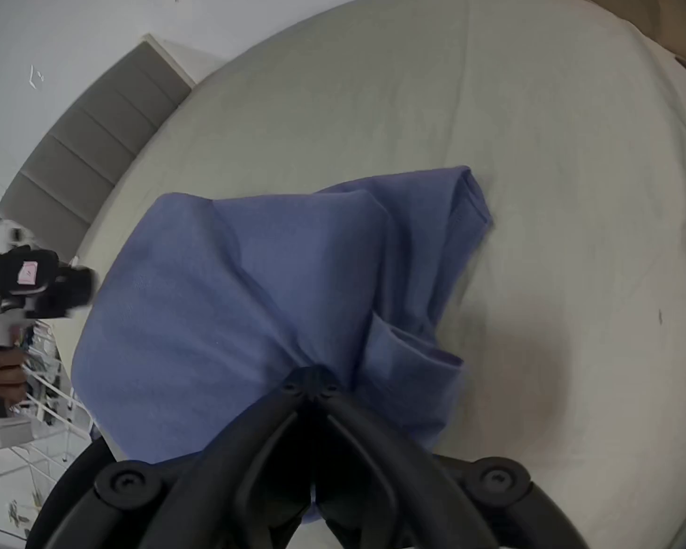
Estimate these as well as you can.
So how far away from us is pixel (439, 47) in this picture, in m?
Approx. 0.209 meters.
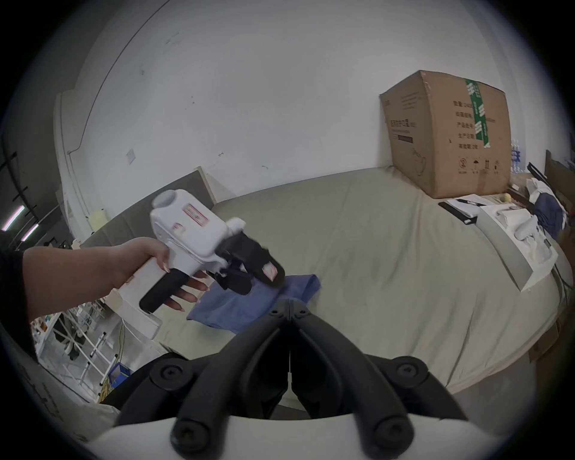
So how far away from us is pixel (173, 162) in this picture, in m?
Approx. 1.374 meters.
